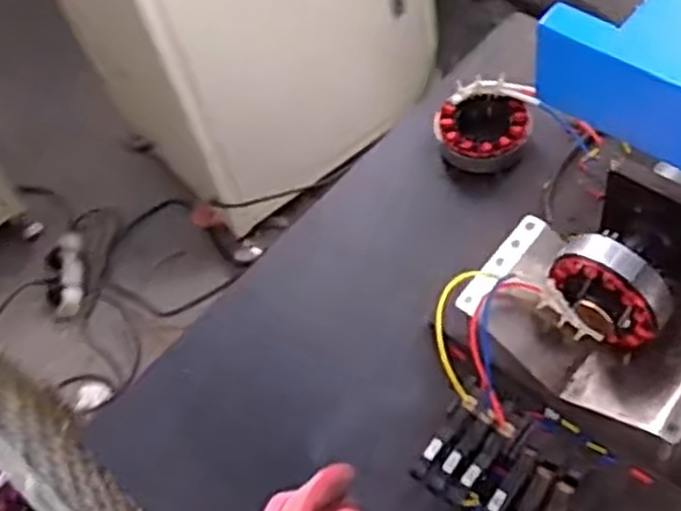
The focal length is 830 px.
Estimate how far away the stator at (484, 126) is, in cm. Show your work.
Edge pixels: (432, 125), (532, 125)
Real size ≈ 9.4 cm
Apparent size = 532 - 432 = 100 px
Distance = focal length · real size / apparent size = 830 · 9.4 / 100 = 78.0 cm
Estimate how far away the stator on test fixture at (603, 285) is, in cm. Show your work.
Edge pixels: (565, 244), (659, 334)
Real size ≈ 9.4 cm
Apparent size = √((659 - 565)² + (334 - 244)²) = 130 px
Distance = focal length · real size / apparent size = 830 · 9.4 / 130 = 60.0 cm
